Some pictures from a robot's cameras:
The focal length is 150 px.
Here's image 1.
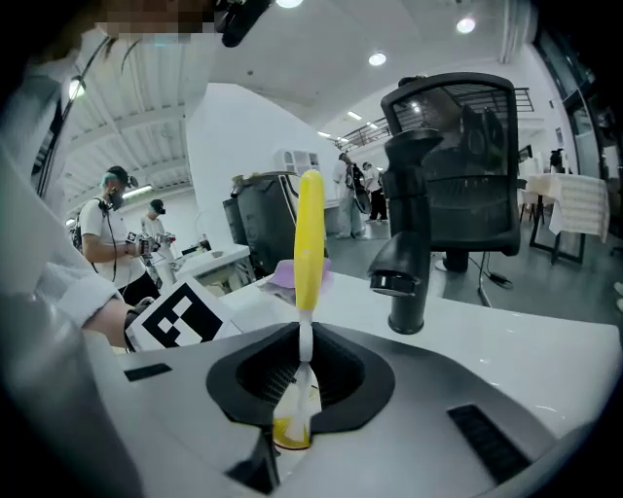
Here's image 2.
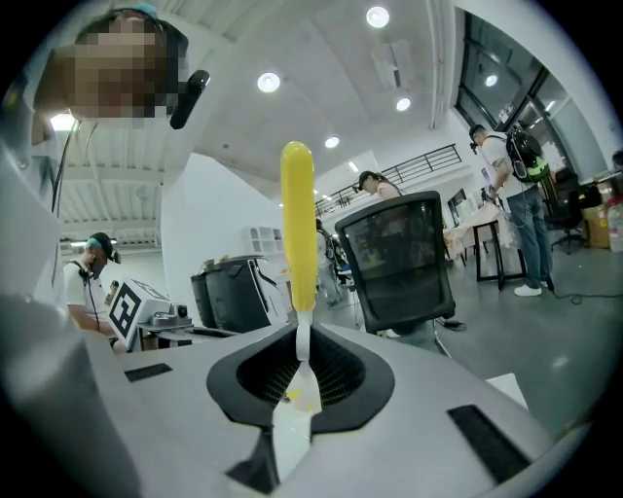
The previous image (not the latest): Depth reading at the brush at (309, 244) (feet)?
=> 0.3 feet.
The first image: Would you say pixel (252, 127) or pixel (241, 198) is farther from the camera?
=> Pixel (252, 127).
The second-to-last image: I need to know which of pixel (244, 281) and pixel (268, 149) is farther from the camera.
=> Pixel (268, 149).
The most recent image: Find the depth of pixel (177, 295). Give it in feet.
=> 4.0 feet.
